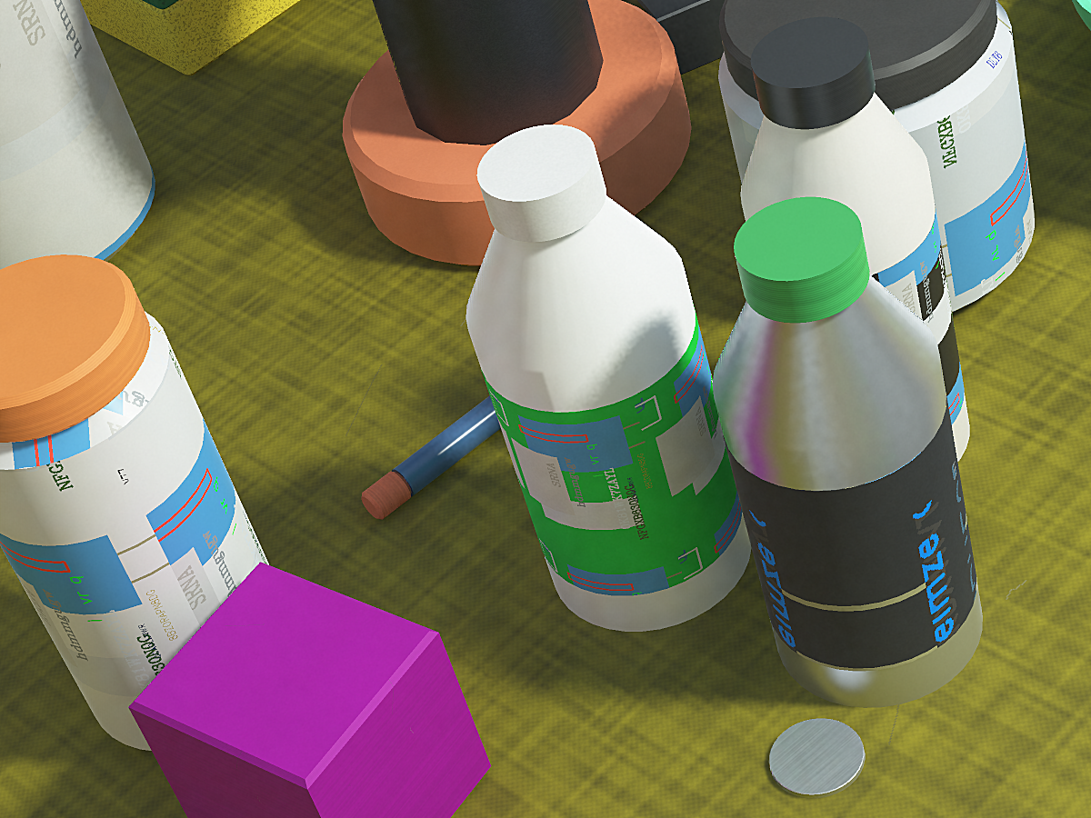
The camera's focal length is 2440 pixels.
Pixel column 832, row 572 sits 0.602 m from the camera.
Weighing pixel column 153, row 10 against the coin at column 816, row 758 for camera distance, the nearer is the coin at column 816, row 758.
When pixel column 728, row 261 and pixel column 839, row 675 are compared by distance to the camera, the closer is pixel column 839, row 675.
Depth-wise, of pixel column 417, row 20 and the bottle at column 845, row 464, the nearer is the bottle at column 845, row 464.
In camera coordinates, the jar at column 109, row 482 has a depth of 0.609 m.
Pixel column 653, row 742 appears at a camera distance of 0.645 m.
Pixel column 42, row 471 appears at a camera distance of 0.601 m.
